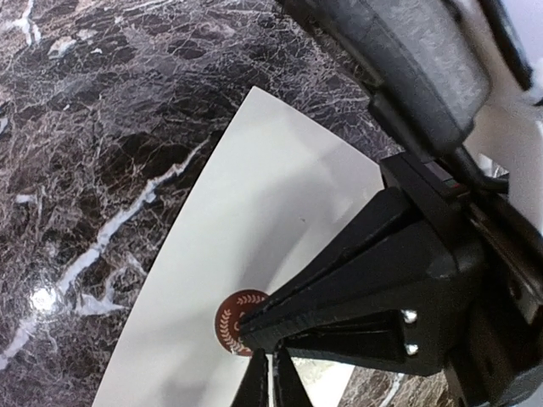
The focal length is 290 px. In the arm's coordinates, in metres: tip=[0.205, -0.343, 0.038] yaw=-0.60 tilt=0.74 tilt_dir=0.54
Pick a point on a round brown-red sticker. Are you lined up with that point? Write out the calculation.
Round brown-red sticker: pixel (240, 303)
Spot straight below the gripper: (249, 343)
Error right in the picture: about -0.004 m
Error up in the picture: about 0.019 m
Picture right, in the arm's axes = (cos(yaw), sin(yaw)) = (cos(-0.60), sin(-0.60)) = (0.825, -0.565)
Picture up, in the arm's axes = (-sin(yaw), cos(yaw)) = (0.565, 0.825)
Move = error right * picture right + error up * picture up = -0.004 * (0.825, -0.565) + 0.019 * (0.565, 0.825) = (0.007, 0.018) m
Goal = tip + move = (0.205, -0.343) + (0.007, 0.018) = (0.212, -0.325) m
Distance to move = sqrt(0.007^2 + 0.018^2) = 0.019 m
Lined up (within 0.02 m)? 0.019 < 0.02, so yes
